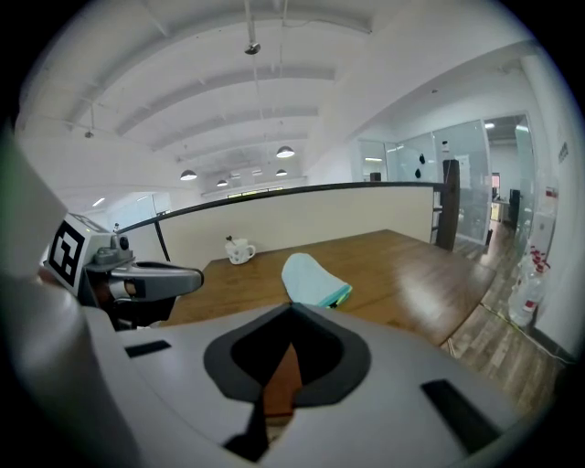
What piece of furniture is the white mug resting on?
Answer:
The white mug is on a brown wooden table.
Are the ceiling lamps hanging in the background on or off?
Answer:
Switched on
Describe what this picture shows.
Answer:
A fisheye view from a gripper shows a wooden table with a white mug and a pale blue-green item on it, in a bright office with a low partition, hanging lamps and glass-walled rooms.
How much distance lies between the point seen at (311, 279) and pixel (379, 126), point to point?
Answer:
A straight line from the point seen at (311, 279) to pixel (379, 126) would be 4.49 meters long.
